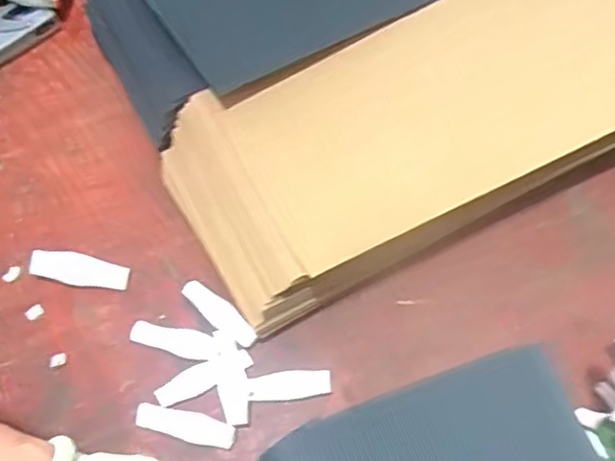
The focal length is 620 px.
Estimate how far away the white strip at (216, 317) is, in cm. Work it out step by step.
Opposite edges: (191, 281), (249, 347)
True span ~ 8.4 cm
Span in the image = sqrt((249 - 191)**2 + (347 - 281)**2) = 88 px
Distance from the camera = focal length * true span / span in the image = 620 * 8.4 / 88 = 59.2 cm
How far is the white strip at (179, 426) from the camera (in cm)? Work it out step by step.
Opposite edges: (135, 414), (235, 438)
True span ~ 9.2 cm
Span in the image = sqrt((235 - 135)**2 + (438 - 414)**2) = 103 px
Distance from the camera = focal length * true span / span in the image = 620 * 9.2 / 103 = 55.4 cm
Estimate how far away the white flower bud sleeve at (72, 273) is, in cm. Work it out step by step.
Opposite edges: (29, 260), (129, 282)
True span ~ 10.0 cm
Span in the image = sqrt((129 - 29)**2 + (282 - 260)**2) = 102 px
Distance from the camera = focal length * true span / span in the image = 620 * 10.0 / 102 = 60.8 cm
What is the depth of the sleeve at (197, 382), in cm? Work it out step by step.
Opposite edges: (158, 402), (247, 353)
True span ~ 9.4 cm
Span in the image = sqrt((247 - 158)**2 + (402 - 353)**2) = 102 px
Distance from the camera = focal length * true span / span in the image = 620 * 9.4 / 102 = 57.1 cm
